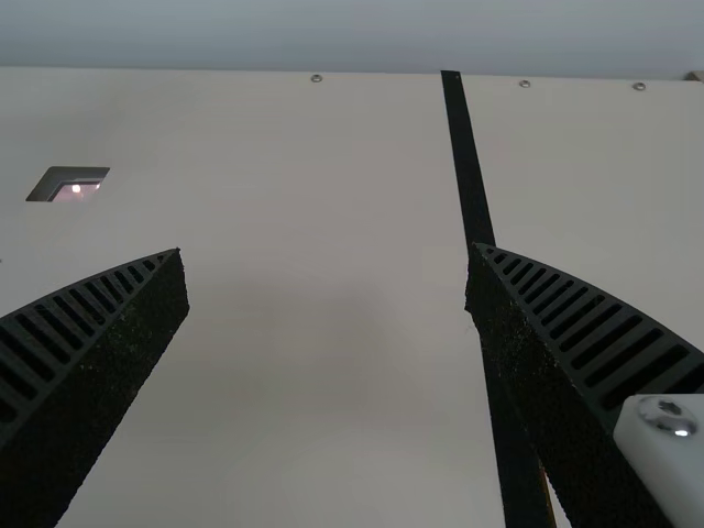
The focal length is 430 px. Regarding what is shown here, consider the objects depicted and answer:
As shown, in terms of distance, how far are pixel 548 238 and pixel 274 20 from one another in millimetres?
435

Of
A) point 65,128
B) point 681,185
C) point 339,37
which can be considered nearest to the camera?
point 681,185

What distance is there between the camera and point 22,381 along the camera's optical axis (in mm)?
72

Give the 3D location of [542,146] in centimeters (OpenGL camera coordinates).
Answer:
(19.8, 12.2, -44.7)

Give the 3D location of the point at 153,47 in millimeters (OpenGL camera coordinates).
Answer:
(-270, 292, -579)

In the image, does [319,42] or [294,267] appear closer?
[294,267]

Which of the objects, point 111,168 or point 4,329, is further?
point 111,168

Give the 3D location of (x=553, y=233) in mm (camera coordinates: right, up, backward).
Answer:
(173, 26, -370)

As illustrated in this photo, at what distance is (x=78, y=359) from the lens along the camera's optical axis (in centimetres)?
7.8

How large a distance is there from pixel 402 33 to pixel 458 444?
50.2cm

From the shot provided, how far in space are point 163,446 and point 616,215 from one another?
404 millimetres

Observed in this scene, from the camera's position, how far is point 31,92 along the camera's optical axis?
517 mm

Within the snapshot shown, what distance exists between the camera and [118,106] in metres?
0.499

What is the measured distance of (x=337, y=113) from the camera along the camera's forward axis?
484 mm

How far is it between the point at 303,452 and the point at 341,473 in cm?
2.6

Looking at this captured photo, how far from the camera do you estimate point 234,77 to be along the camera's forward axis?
0.540m

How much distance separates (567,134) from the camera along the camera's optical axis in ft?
1.512

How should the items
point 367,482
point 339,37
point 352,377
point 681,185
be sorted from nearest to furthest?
1. point 367,482
2. point 352,377
3. point 681,185
4. point 339,37

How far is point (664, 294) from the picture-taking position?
330 mm

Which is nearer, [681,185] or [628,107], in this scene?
[681,185]

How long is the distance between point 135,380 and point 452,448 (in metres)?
0.214

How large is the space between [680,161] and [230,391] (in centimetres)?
47.8

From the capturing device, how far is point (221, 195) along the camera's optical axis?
1.316 ft
